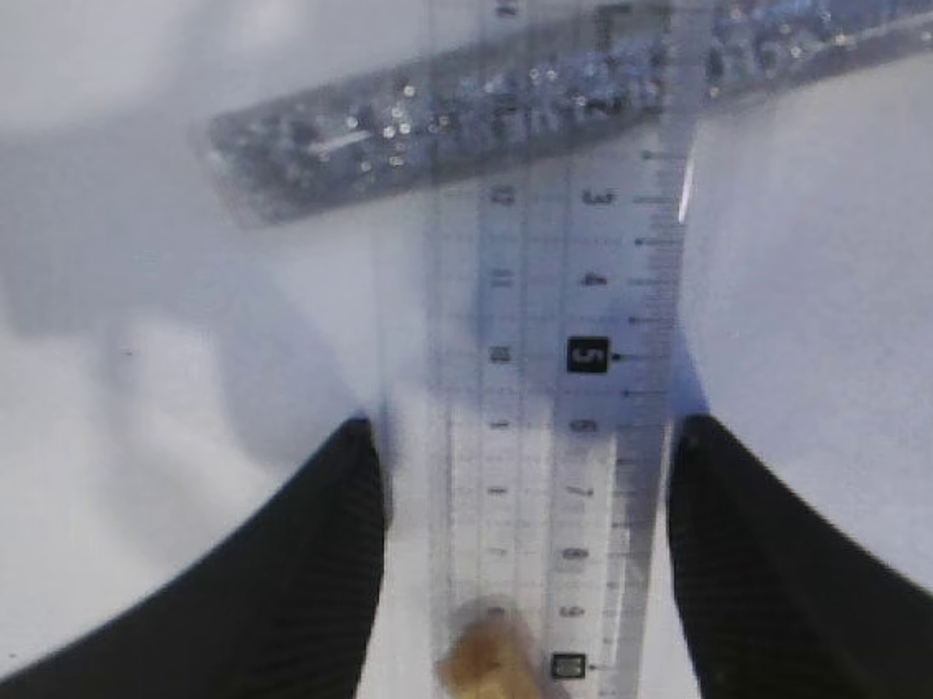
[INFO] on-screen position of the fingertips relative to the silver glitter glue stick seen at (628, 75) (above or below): below
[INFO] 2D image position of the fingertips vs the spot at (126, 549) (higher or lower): higher
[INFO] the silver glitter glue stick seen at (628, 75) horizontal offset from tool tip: 1.2 cm right
